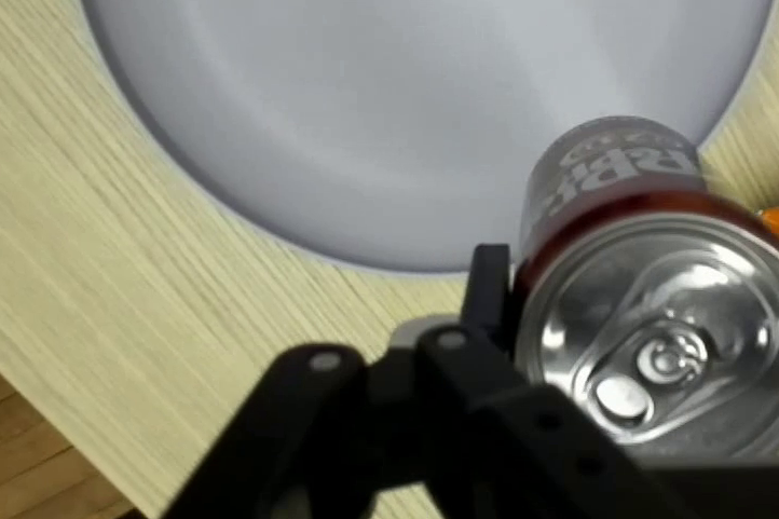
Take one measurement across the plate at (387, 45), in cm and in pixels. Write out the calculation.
Physical size ≈ 25.3 cm
Opposite edges: (97, 45), (757, 45)
Apparent size = 757 - 97 = 660 px
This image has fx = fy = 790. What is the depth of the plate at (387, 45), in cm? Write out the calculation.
Depth = focal length · physical size / apparent size = 790 · 25.3 / 660 = 30.3 cm
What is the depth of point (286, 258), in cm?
34.5
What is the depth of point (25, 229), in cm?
34.1
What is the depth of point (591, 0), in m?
0.31
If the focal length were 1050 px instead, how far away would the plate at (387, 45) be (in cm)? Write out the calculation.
Depth = focal length · physical size / apparent size = 1050 · 25.3 / 660 = 40.2 cm
